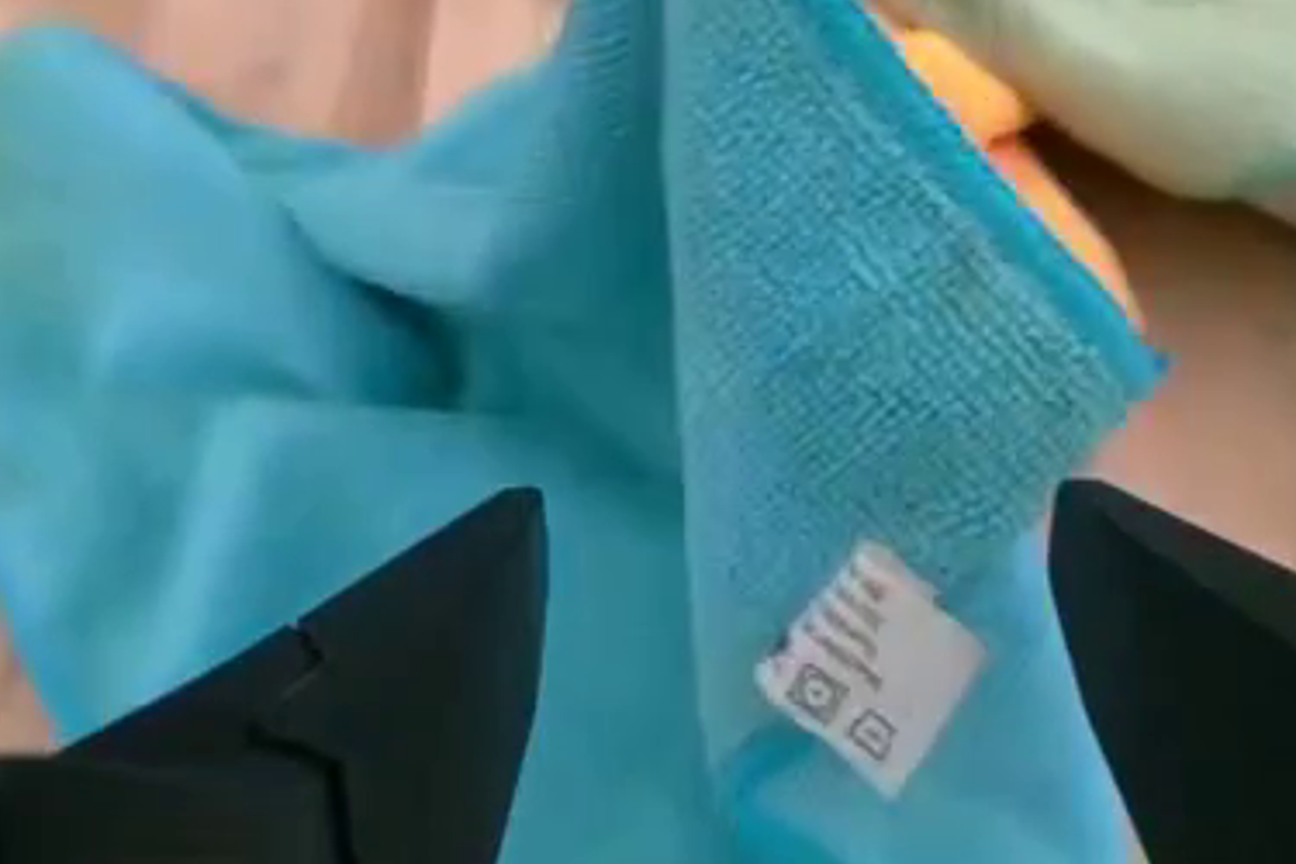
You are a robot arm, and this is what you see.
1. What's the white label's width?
~2.3 cm
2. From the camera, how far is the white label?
~13.6 cm
